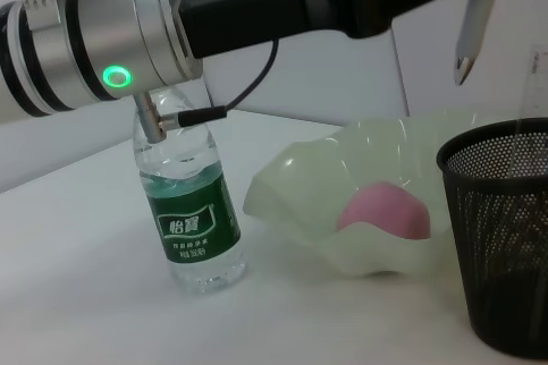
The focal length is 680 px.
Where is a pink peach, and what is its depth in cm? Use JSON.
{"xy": [385, 208], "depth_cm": 45.8}
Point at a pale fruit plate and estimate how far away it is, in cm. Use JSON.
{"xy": [311, 192], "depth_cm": 57.1}
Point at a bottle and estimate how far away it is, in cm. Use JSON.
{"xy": [190, 220], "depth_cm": 48.5}
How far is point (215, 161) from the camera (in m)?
0.493
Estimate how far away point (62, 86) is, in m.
0.366
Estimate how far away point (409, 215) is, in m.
0.459
